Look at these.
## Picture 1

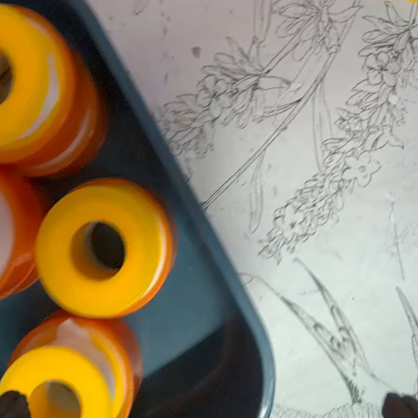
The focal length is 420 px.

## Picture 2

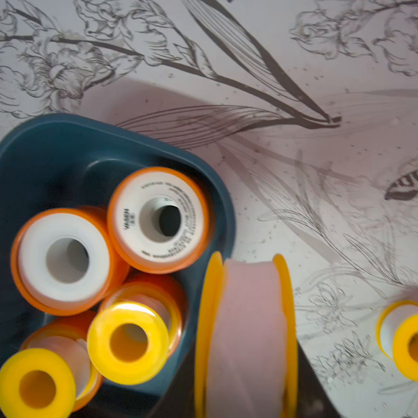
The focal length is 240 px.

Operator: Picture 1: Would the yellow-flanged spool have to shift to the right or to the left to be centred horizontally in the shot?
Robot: right
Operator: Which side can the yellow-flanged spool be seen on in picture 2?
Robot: right
